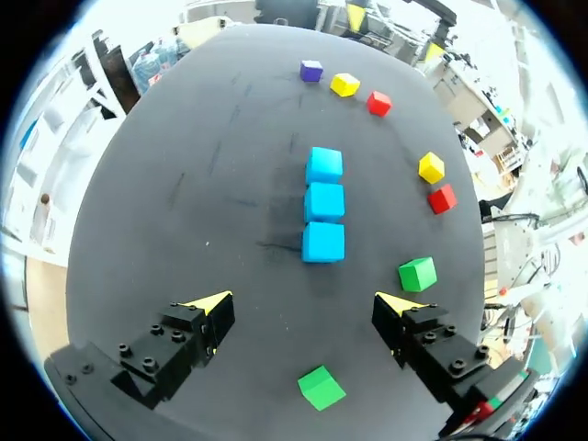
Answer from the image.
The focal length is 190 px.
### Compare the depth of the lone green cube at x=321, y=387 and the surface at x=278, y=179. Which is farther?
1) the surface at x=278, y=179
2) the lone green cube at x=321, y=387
1)

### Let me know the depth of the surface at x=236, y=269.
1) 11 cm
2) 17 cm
2)

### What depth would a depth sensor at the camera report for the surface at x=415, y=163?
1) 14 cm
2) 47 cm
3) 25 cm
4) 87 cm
3)

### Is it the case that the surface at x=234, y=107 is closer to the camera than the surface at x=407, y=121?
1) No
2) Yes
2)

